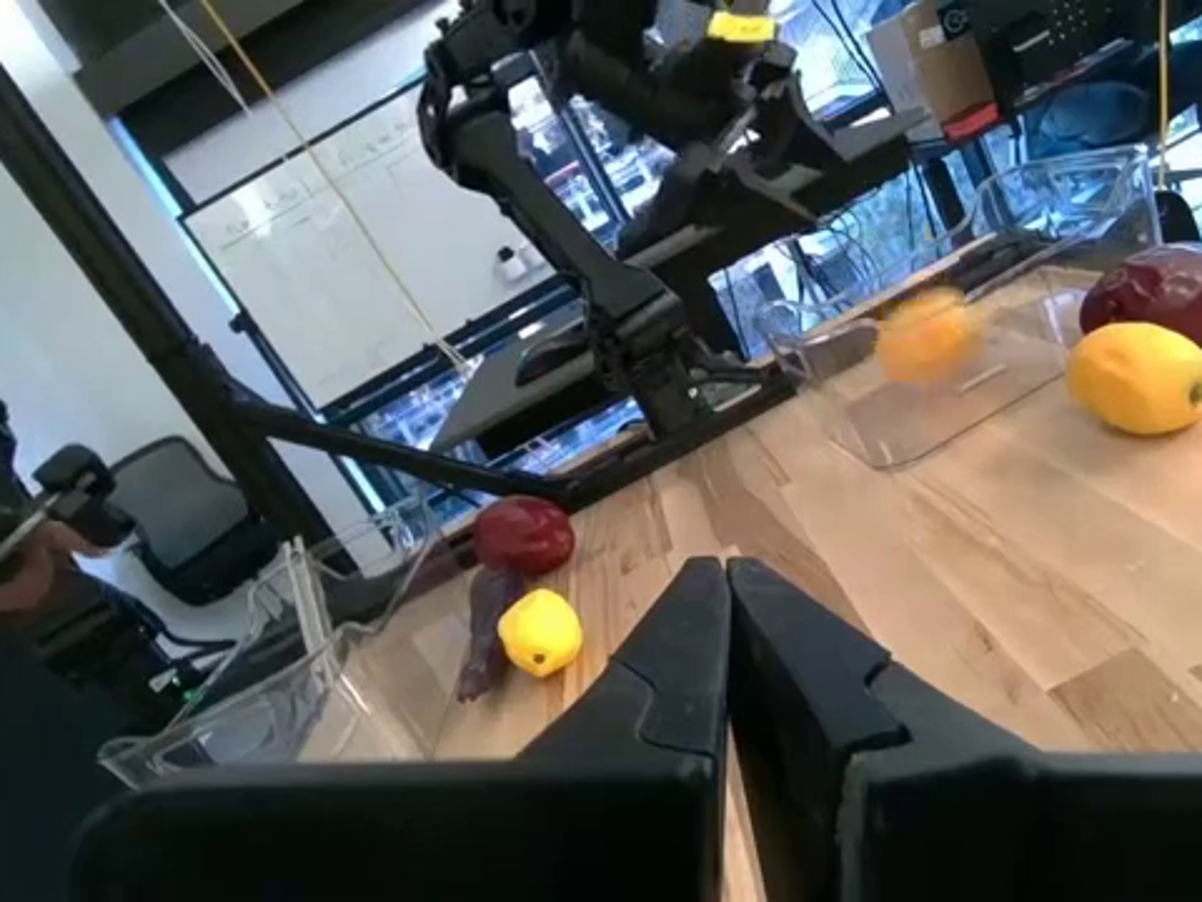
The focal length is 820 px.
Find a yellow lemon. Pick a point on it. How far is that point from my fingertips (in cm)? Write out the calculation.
Where the fingertips would meet: pixel (738, 590), depth ≈ 10.9 cm
Yellow lemon: pixel (1140, 374), depth ≈ 41.2 cm
Forward = object depth - fingertip depth = 41.2 - 10.9 = 30.3 cm
Right of the fingertips ≈ 23.5 cm
Down from the fingertips ≈ -5.8 cm
Distance = √(forward² + right² + down²) = √(30.3² + 23.5² + (-5.8)²) = 38.8 cm
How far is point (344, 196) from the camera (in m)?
3.10
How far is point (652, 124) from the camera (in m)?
0.55
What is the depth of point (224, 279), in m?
3.17
